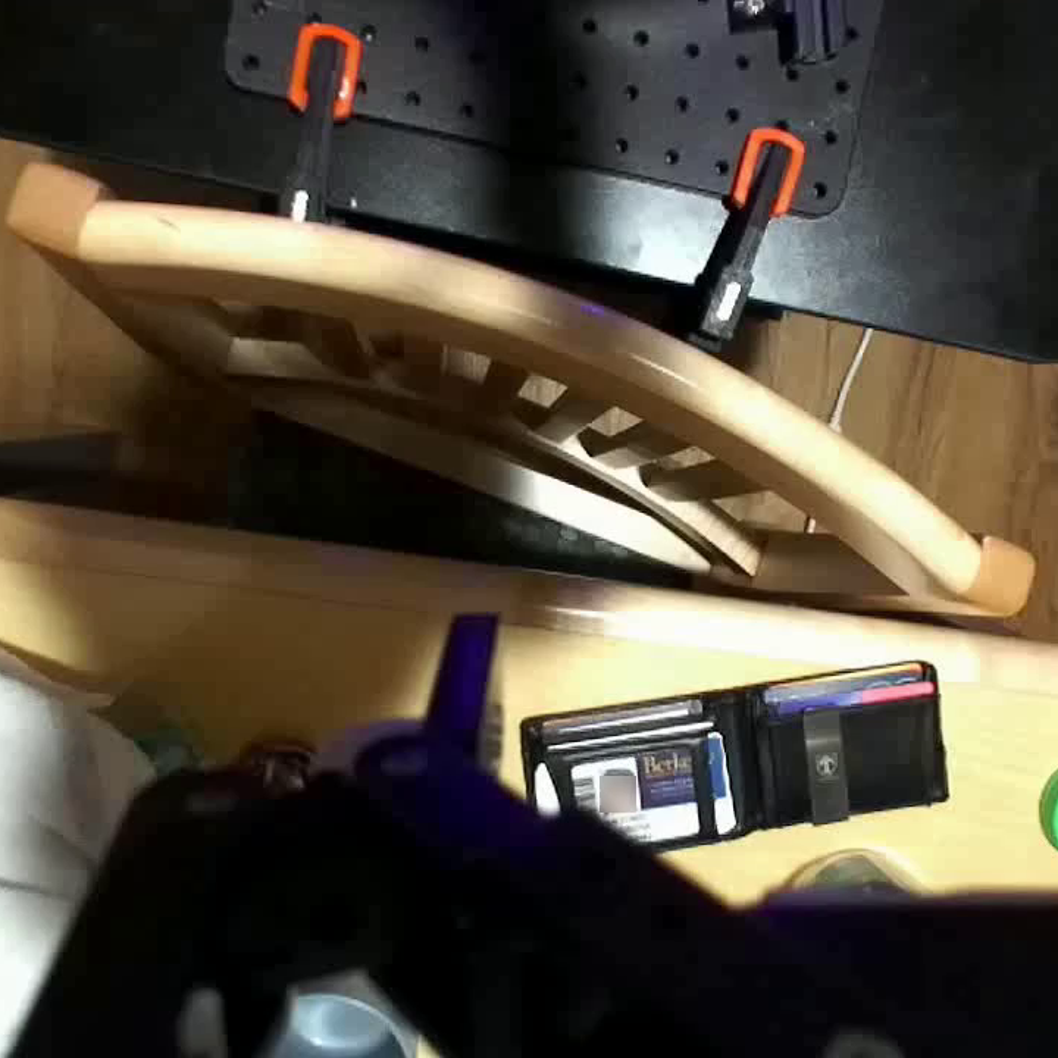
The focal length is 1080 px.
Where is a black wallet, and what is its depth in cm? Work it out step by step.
Pixel: (714, 766)
Edge pixels: (726, 691), (746, 833)
Span in the image = sqrt((746 - 726)**2 + (833 - 691)**2) = 143 px
Real span ~ 8.1 cm
Distance = focal length * real span / span in the image = 1080 * 8.1 / 143 = 61.2 cm
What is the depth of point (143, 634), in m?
0.545
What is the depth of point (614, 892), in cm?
8.8
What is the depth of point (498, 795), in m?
0.109
